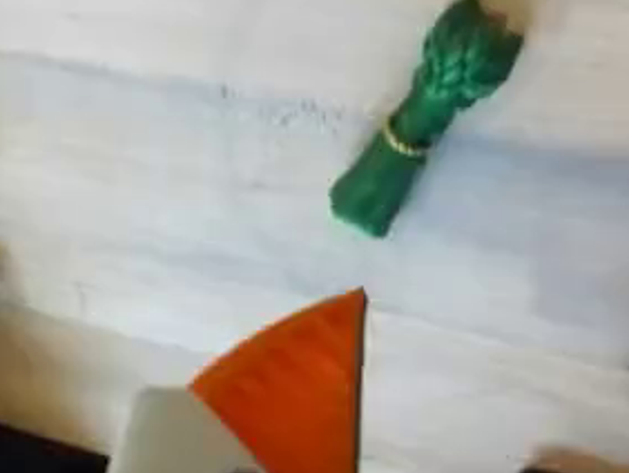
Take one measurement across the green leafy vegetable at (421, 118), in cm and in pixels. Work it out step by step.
Real span: about 9.6 cm
Edge pixels: (347, 222), (495, 15)
Span in the image = sqrt((495 - 347)^2 + (222 - 15)^2) = 254 px
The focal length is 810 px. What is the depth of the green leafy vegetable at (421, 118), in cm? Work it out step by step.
Depth = focal length * real span / span in the image = 810 * 9.6 / 254 = 30.6 cm
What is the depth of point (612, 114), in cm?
30.1
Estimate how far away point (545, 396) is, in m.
0.35
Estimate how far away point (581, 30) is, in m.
0.30
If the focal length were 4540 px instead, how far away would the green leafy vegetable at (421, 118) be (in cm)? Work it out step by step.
Depth = focal length * real span / span in the image = 4540 * 9.6 / 254 = 171.6 cm
